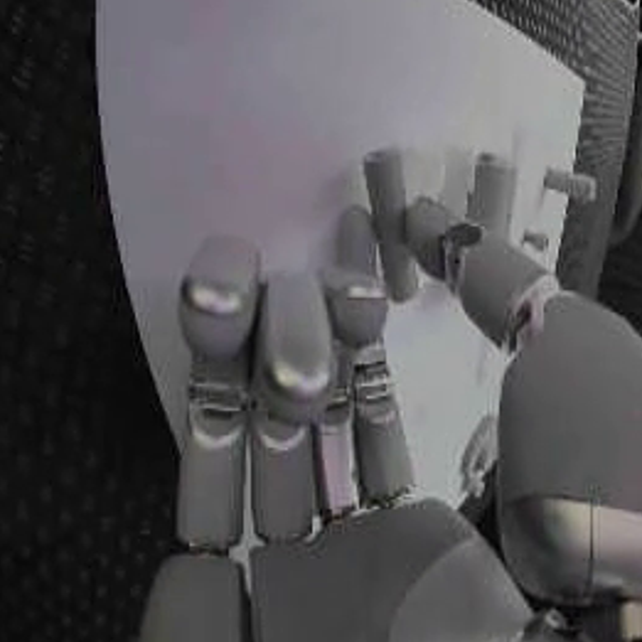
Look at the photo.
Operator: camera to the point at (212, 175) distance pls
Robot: approx. 104 millimetres
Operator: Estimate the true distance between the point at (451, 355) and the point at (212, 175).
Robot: approx. 184 millimetres
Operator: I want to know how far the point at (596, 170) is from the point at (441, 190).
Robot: approx. 380 millimetres
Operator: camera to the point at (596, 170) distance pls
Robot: approx. 333 millimetres
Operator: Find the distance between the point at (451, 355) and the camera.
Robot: approx. 222 millimetres
